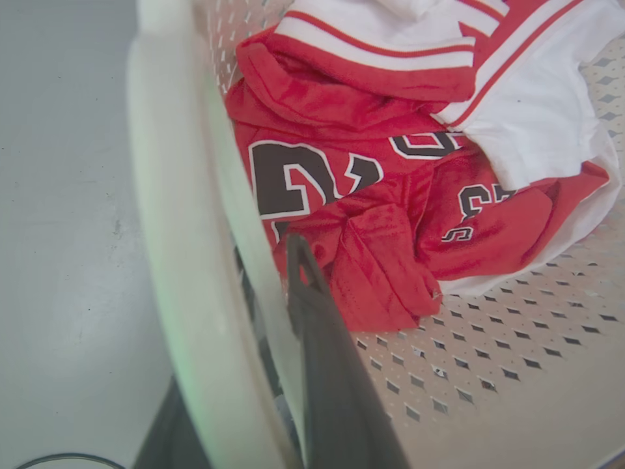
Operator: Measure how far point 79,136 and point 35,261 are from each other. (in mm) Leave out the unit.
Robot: 188
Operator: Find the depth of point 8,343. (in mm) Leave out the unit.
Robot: 412
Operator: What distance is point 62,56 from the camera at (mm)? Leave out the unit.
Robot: 372
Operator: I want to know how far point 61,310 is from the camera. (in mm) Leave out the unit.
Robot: 426
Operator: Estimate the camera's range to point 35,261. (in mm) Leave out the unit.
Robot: 407
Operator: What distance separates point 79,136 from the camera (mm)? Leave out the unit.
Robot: 398
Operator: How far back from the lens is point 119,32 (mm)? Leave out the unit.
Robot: 389
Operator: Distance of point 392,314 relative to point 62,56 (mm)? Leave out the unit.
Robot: 500
